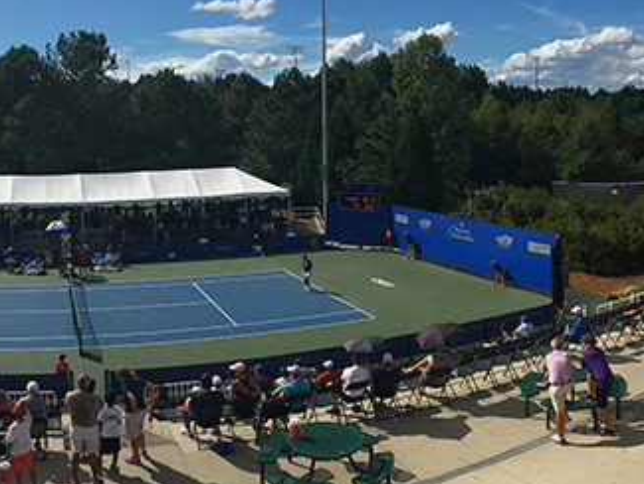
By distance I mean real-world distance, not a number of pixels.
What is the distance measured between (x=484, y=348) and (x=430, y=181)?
36787 millimetres

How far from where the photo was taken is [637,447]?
12.4m

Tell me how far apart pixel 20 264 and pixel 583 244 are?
22803 millimetres

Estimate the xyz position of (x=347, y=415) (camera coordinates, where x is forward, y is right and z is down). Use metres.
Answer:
(13.88, 0.34, 2.77)

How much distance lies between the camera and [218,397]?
38.4 feet

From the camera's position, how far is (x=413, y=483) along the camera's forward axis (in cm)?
1107

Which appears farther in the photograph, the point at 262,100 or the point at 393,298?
the point at 262,100

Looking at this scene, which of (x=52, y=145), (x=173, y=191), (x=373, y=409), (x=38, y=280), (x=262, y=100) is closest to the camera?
(x=373, y=409)

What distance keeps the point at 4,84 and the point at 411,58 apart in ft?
100

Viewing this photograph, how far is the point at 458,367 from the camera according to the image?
1636cm

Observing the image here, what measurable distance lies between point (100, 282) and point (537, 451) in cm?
2223

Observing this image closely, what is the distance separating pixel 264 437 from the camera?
12.6 metres

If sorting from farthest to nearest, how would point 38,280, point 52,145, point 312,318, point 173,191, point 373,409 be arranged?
point 52,145, point 173,191, point 38,280, point 312,318, point 373,409

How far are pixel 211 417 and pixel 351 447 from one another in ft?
7.87

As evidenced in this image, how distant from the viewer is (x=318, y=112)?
58.6m

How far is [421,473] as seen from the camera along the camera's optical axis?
37.4 ft

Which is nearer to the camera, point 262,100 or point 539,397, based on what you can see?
point 539,397

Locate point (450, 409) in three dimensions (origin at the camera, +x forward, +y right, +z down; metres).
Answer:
(14.27, 1.94, 2.67)

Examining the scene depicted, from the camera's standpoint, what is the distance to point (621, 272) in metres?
36.0

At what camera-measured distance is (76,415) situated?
32.8 ft

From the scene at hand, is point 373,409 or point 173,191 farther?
point 173,191

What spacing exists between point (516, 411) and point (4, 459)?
798cm

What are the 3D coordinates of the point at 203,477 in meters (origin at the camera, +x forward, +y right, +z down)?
(10.96, -1.57, 3.09)
